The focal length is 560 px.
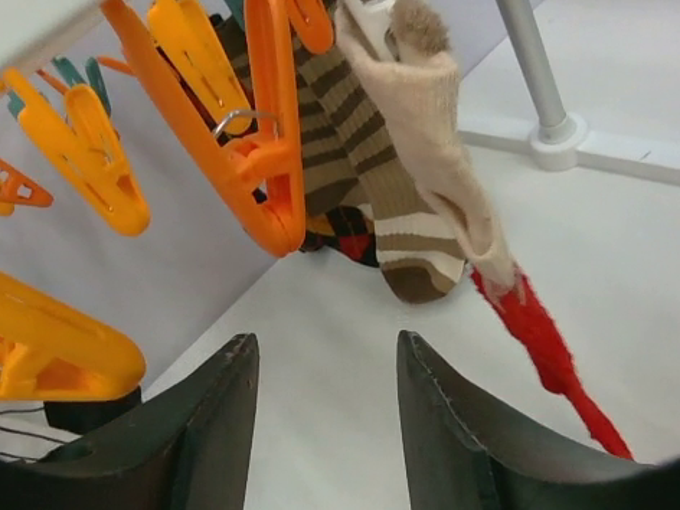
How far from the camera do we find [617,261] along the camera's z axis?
1.574 feet

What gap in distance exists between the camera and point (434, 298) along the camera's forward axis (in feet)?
1.74

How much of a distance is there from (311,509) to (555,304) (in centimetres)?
26.9

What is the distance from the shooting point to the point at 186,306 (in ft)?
2.13

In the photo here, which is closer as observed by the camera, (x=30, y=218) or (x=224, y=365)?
(x=224, y=365)

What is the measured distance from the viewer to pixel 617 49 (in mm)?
644

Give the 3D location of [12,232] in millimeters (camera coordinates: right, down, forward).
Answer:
(-308, -21, 516)

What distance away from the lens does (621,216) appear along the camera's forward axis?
1.659 ft

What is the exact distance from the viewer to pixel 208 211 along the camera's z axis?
2.025 feet

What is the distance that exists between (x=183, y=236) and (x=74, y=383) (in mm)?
491

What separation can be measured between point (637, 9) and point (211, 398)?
750 mm

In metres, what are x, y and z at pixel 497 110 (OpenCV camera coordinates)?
(0.185, -0.170, 0.673)

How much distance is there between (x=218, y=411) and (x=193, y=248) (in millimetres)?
548

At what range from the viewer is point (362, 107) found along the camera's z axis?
41.8cm

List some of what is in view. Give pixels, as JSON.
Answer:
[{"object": "orange clips", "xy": [244, 115]}, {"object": "beige sock", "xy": [431, 144]}, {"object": "red sock", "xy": [545, 340]}]

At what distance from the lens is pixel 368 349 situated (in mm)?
542

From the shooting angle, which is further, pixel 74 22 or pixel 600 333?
pixel 600 333

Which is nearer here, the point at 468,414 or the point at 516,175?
the point at 468,414
